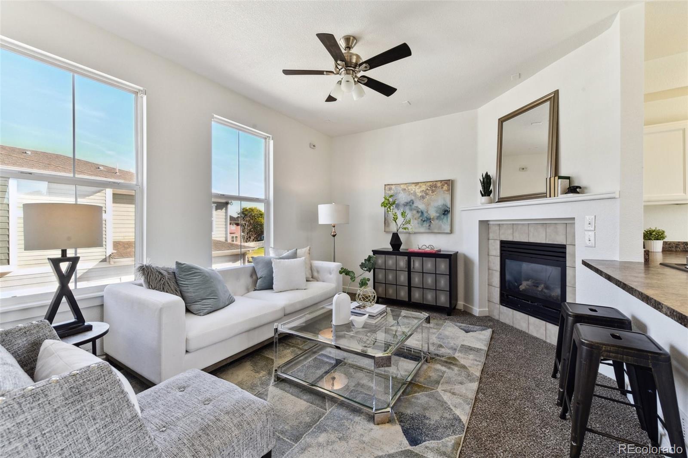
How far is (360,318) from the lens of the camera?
7.59 ft

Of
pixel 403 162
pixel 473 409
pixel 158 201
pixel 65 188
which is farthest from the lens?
pixel 403 162

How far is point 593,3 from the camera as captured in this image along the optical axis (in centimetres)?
201

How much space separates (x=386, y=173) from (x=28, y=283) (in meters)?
4.16

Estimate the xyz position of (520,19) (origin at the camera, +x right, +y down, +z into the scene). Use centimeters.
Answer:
(136, -162, 214)

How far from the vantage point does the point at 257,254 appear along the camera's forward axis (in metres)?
3.73

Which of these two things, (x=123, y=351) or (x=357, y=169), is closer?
(x=123, y=351)

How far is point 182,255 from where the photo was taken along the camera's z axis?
2812 millimetres

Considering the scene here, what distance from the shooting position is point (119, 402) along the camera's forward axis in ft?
2.51

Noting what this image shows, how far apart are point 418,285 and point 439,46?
282 cm

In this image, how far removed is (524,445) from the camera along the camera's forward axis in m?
1.49

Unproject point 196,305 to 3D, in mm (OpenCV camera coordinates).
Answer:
(-1217, 629, 2289)

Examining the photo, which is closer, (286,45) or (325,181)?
(286,45)

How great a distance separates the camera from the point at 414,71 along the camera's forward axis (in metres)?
2.87

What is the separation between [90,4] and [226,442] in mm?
2959

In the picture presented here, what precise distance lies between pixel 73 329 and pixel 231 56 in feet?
8.18

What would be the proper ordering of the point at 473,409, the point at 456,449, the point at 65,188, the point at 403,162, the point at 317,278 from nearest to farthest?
the point at 456,449 < the point at 473,409 < the point at 65,188 < the point at 317,278 < the point at 403,162

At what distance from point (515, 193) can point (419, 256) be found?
1.39 m

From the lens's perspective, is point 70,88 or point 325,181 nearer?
point 70,88

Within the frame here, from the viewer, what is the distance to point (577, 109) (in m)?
2.54

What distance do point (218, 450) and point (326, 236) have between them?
396 centimetres

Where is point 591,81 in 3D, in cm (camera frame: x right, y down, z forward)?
(214, -127, 240)

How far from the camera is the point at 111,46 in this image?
2320 millimetres
